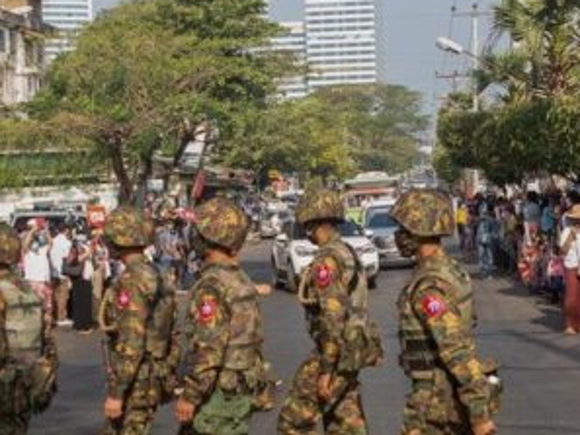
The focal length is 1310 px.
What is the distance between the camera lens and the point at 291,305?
874 inches

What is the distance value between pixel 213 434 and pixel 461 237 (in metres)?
36.3

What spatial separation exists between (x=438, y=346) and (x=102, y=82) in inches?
1366

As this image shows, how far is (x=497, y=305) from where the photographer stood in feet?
69.3

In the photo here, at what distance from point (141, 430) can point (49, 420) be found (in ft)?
14.5

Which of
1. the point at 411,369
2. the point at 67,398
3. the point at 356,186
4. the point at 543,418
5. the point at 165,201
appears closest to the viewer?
the point at 411,369

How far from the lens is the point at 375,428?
9670 mm

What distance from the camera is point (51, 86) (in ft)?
134

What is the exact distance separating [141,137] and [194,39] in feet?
16.2

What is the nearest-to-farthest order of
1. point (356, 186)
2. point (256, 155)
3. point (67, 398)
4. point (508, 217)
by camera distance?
point (67, 398) < point (508, 217) < point (256, 155) < point (356, 186)

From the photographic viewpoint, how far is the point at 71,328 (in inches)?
799

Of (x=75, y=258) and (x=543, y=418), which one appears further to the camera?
(x=75, y=258)

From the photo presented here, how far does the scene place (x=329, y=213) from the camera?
273 inches

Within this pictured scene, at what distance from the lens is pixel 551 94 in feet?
79.9

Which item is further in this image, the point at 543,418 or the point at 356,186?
the point at 356,186

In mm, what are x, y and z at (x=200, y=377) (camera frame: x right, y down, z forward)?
(-410, 730, 5957)

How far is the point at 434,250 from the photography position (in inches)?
221

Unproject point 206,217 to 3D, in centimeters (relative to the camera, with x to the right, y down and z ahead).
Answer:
(-40, 0, 622)

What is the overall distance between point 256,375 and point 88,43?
35.2 m

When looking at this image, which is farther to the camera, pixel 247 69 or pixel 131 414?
pixel 247 69

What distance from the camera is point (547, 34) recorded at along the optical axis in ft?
77.1

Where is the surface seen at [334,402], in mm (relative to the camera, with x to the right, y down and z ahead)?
(230, 952, 6711)

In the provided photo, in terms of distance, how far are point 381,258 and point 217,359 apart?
84.5 feet
